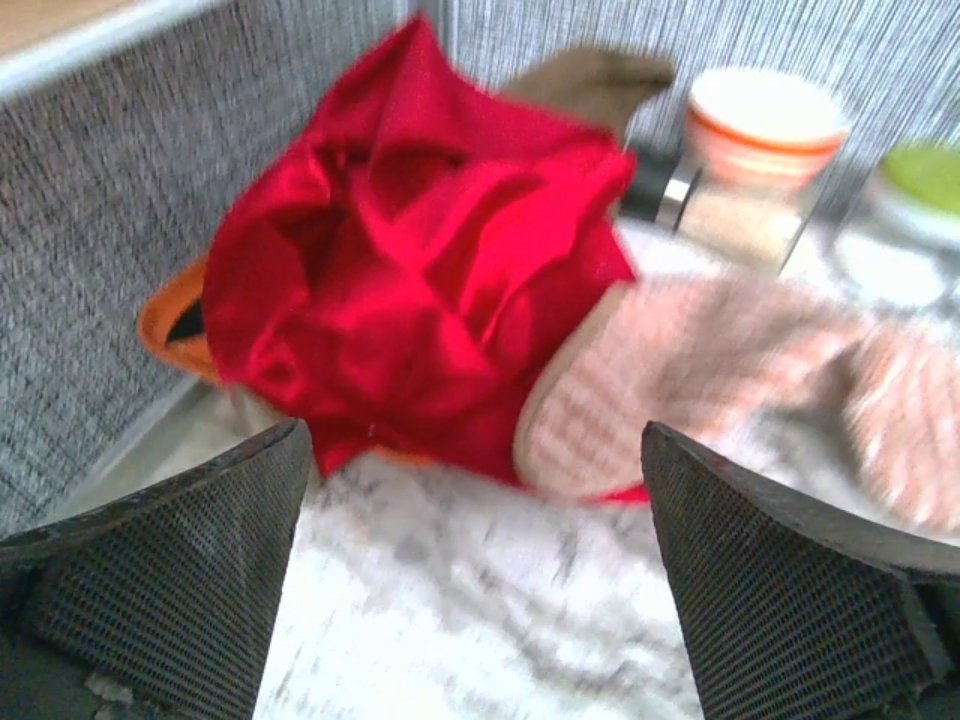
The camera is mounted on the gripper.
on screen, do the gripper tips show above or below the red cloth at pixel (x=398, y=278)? below
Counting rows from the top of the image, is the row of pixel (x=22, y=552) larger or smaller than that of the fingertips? larger
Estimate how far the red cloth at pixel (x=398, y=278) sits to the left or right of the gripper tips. left 3.3 cm
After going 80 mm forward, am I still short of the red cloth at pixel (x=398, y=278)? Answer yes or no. yes
